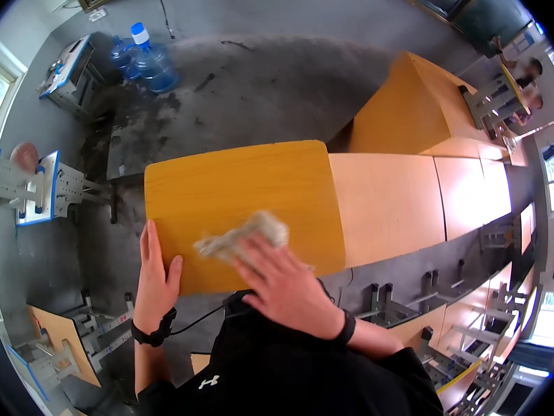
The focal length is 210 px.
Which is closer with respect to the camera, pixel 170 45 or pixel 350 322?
pixel 350 322

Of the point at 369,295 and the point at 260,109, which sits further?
the point at 369,295

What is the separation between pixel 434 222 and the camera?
0.85 meters

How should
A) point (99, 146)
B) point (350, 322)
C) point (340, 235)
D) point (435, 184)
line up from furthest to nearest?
point (99, 146) > point (435, 184) > point (340, 235) > point (350, 322)

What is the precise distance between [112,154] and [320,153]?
1513 millimetres

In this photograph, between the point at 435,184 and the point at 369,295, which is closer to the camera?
the point at 435,184

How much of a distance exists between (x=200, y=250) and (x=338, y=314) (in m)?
0.24

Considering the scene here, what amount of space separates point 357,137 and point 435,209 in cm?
66.4

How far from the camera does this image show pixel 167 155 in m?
1.21

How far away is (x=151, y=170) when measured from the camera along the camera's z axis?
0.33 metres

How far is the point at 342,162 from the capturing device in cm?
81.0

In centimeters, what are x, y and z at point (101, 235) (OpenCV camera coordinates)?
(-120.6, 19.6, 108.6)

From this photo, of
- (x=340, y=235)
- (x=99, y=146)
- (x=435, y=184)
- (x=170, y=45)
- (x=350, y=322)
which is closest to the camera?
(x=350, y=322)

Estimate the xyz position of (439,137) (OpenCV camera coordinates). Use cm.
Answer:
(71.1, -30.3, 68.7)

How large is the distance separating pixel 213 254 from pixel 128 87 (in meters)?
1.79

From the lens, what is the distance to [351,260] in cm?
80.1

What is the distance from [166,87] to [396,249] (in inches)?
69.12

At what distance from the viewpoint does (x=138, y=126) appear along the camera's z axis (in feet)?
3.86

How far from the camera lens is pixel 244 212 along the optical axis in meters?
0.34

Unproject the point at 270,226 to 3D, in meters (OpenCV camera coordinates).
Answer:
(-0.010, 0.027, 0.309)

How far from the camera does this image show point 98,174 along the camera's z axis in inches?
51.39

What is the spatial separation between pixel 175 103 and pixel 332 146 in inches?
45.56

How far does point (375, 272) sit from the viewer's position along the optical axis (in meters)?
1.45
